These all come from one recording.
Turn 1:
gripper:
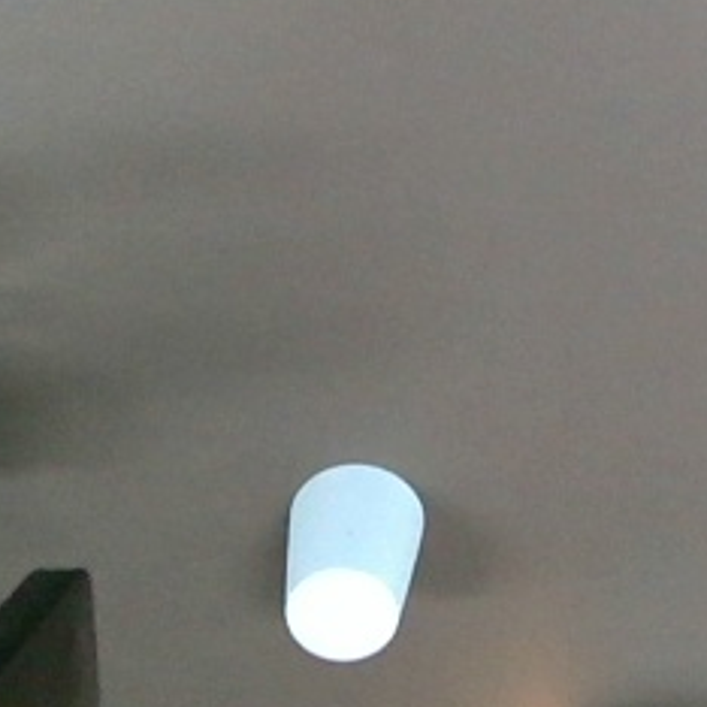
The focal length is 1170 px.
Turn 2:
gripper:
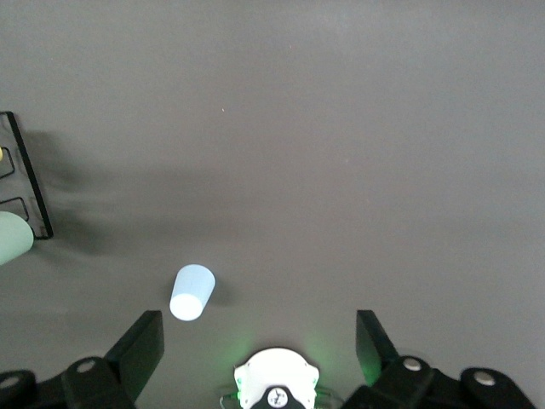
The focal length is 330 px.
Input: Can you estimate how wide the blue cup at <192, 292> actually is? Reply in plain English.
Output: I'd estimate 2.6 inches.
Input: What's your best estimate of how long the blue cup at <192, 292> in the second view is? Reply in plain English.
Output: Somewhere around 4.2 inches.
